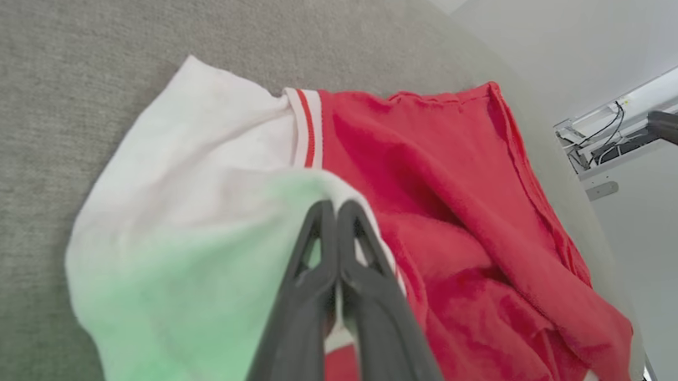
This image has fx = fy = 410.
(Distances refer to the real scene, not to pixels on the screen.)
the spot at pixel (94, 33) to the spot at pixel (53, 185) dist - 2.3in
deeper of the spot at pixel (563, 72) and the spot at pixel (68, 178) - The spot at pixel (563, 72)
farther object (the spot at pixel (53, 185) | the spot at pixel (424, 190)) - The spot at pixel (424, 190)
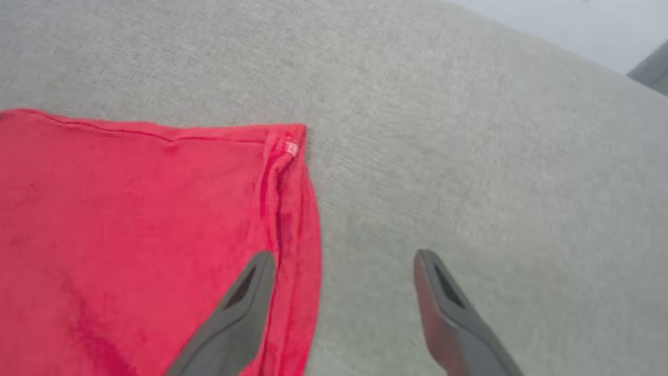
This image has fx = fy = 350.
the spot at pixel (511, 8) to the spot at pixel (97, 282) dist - 18.8in
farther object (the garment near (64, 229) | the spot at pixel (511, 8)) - The spot at pixel (511, 8)
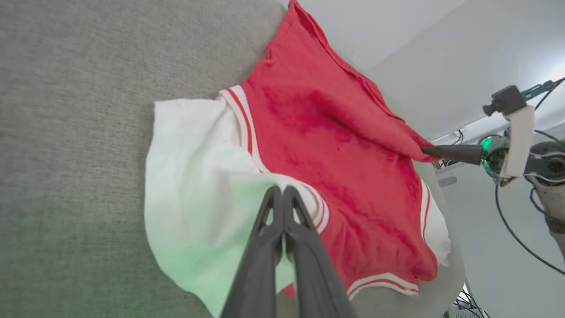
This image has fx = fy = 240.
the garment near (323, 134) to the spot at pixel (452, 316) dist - 45.5in
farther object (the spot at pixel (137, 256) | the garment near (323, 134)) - The garment near (323, 134)
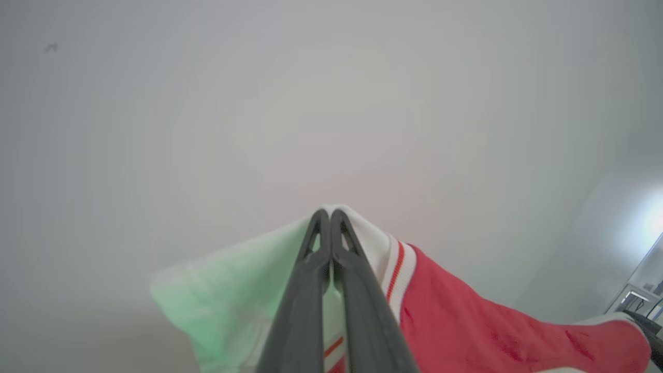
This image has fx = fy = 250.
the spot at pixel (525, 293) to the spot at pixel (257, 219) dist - 20.3in
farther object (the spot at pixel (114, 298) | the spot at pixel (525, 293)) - The spot at pixel (525, 293)
